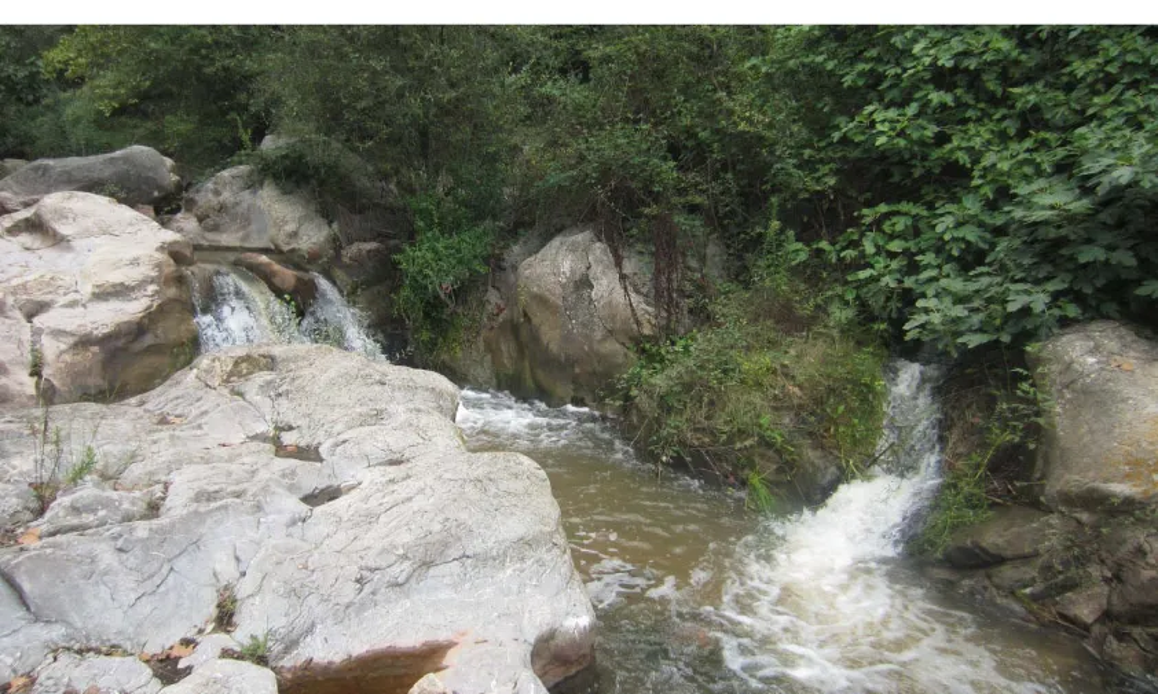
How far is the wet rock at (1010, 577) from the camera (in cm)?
494.5
